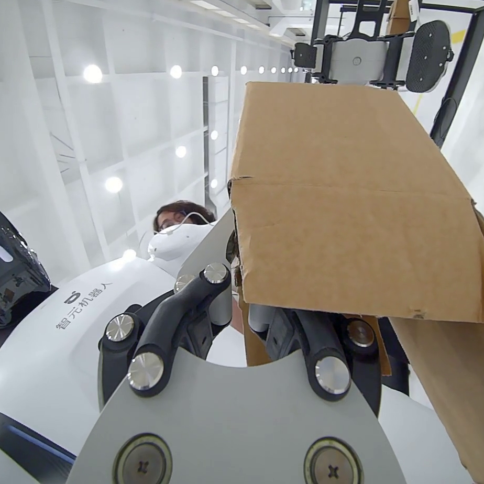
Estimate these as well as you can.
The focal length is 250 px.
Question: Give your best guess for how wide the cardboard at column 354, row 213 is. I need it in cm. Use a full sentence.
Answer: The breadth of the cardboard at column 354, row 213 is about 7.4 centimetres.

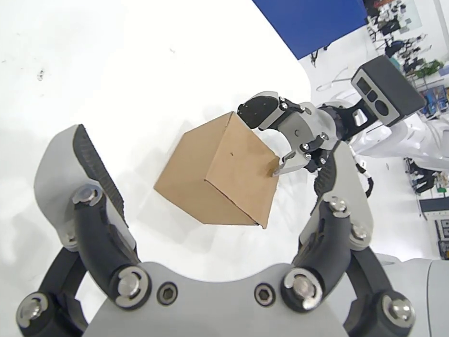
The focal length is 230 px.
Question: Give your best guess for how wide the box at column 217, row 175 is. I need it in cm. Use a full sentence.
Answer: The breadth of the box at column 217, row 175 is about 11.7 centimetres.

